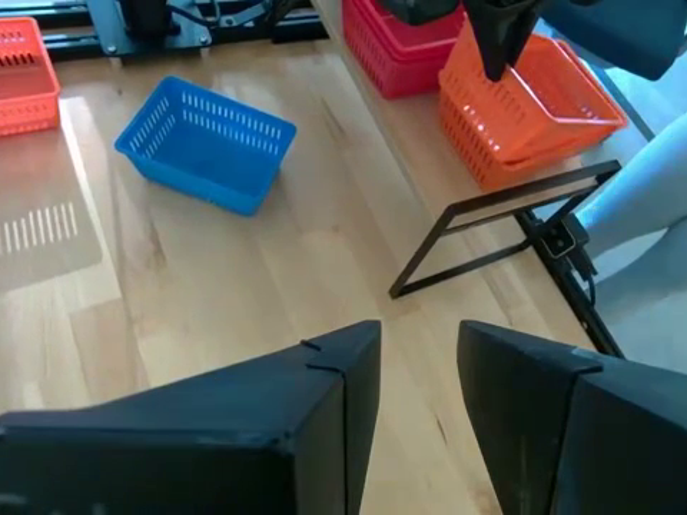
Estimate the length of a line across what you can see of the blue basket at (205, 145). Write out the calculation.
Actual span ≈ 12.1 cm
Opposite edges: (183, 192), (222, 95)
Apparent span = √((222 - 183)² + (192 - 95)²) = 105 px
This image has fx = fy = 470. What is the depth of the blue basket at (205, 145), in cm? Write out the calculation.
Distance = focal length · actual span / apparent span = 470 · 12.1 / 105 = 54.2 cm
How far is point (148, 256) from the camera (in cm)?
48.1
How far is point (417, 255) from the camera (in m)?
0.45
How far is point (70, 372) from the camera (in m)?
0.41
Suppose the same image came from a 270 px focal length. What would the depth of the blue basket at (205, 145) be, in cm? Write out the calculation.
Distance = focal length · actual span / apparent span = 270 · 12.1 / 105 = 31.1 cm
